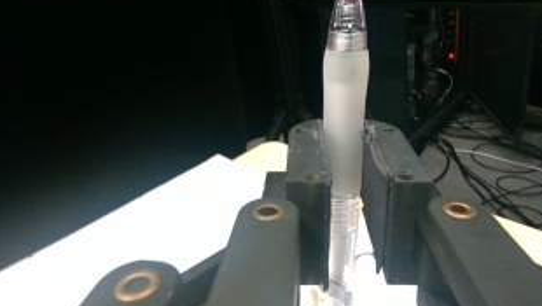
What depth would a depth sensor at the camera report for the spot at x=273, y=39?
1.31 metres

Please compute the straight-line distance between the spot at x=499, y=149 and the spot at x=9, y=299.
1.66 metres

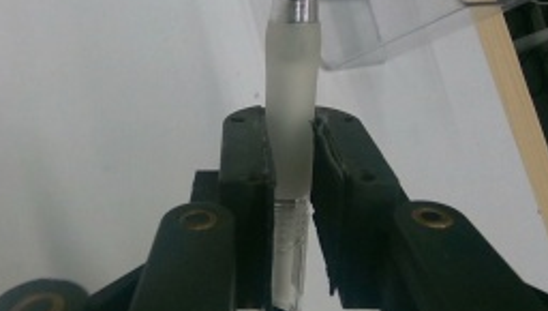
What depth would a depth sensor at the camera report for the spot at x=165, y=146?
0.20 metres

Please compute the straight-line distance between the spot at x=165, y=146 and the spot at x=521, y=179.
0.27 metres

